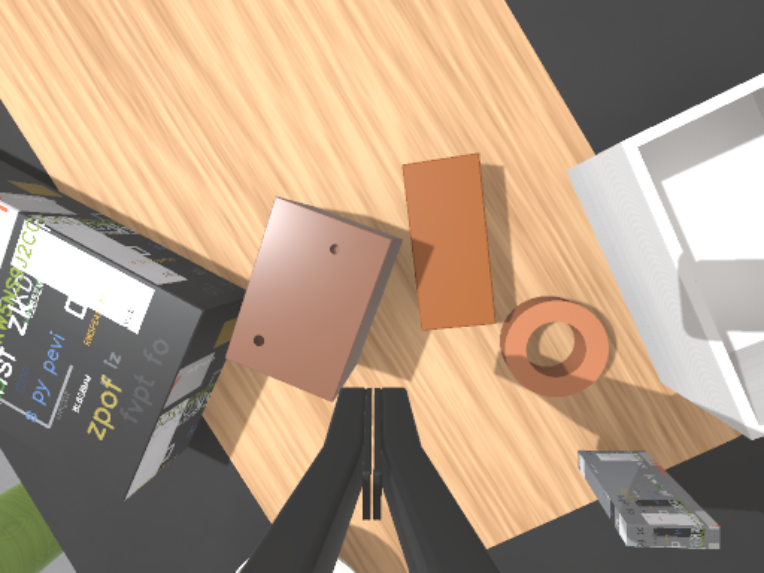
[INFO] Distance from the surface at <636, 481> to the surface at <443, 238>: 16.6 cm
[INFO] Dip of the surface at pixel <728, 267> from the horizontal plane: 0 degrees
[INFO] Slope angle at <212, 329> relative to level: 90 degrees
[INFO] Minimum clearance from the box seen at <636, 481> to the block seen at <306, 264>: 14.7 cm
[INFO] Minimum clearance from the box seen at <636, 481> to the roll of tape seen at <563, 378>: 4.4 cm
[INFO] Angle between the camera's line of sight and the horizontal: 80 degrees
